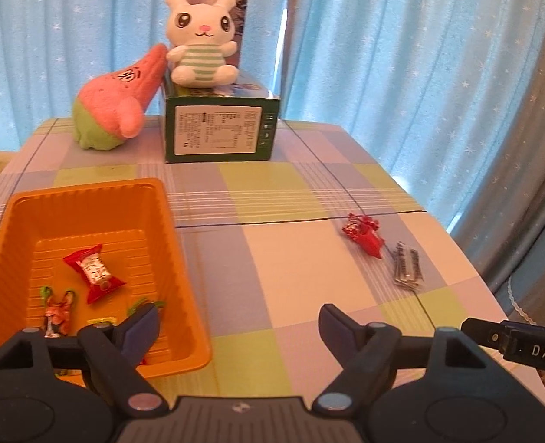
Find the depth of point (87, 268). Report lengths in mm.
around 308 mm
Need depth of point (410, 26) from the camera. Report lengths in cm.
around 73.4 cm
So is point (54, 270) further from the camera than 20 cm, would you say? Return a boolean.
true
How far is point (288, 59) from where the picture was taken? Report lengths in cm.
around 75.8 cm
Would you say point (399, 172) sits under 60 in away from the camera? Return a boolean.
true
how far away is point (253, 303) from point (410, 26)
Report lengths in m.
around 0.848 m
